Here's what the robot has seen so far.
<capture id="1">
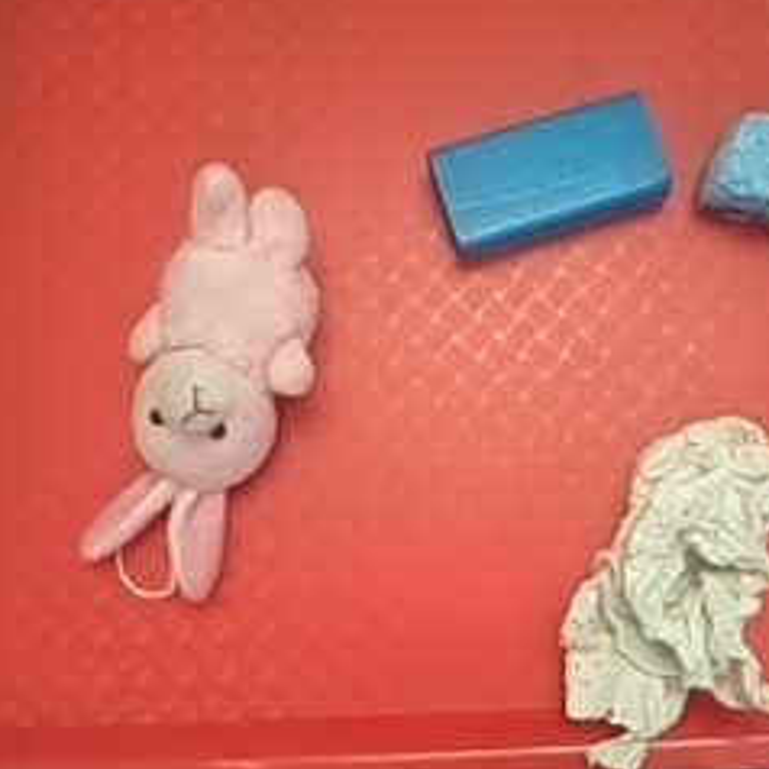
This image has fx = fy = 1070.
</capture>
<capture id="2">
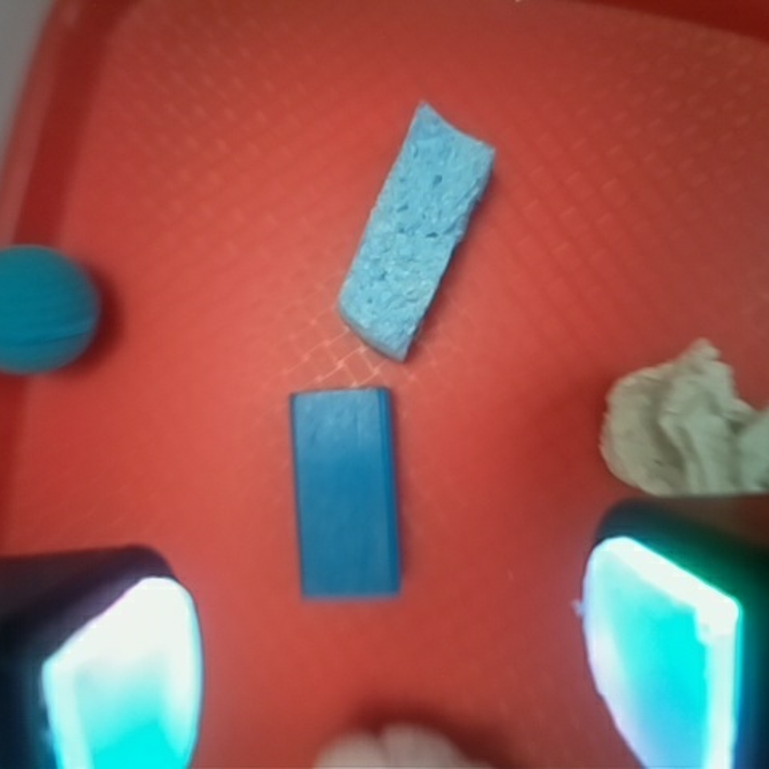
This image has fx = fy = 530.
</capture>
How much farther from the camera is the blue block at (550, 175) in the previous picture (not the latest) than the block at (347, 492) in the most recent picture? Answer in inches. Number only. 5.2
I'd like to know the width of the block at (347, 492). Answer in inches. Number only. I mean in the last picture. 1.2
